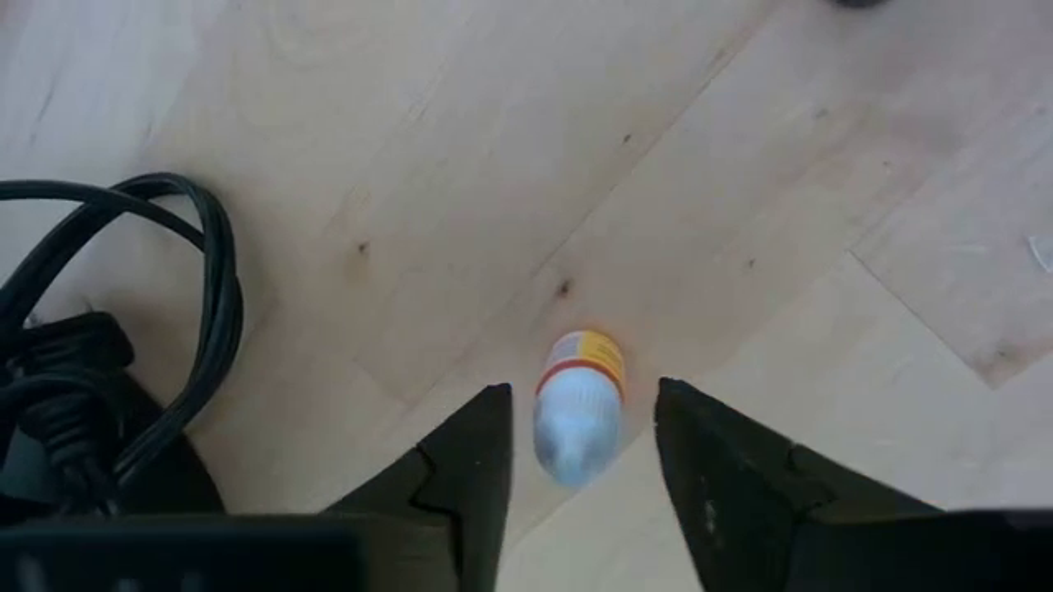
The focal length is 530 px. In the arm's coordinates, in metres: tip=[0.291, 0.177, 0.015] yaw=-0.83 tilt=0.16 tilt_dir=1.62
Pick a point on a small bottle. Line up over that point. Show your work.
Small bottle: at (583, 379)
Spot straight below the gripper: (580, 394)
Offset right in the image ~ 0.001 m
Offset up in the image ~ 0.006 m
Image right, in the arm's axes = (cos(yaw), sin(yaw)) = (cos(-0.83), sin(-0.83)) = (0.675, -0.738)
Image up, in the arm's axes = (-sin(yaw), cos(yaw)) = (0.738, 0.675)
Move = offset right * image right + offset up * image up = 0.001 * (0.675, -0.738) + 0.006 * (0.738, 0.675) = (0.005, 0.003) m
New position = tip + move = (0.291, 0.177) + (0.005, 0.003) = (0.296, 0.180) m
Length of the move = sqrt(0.005**2 + 0.003**2) = 0.006 m
Already lined up (within 0.02 m)? 0.006 < 0.02, so yes
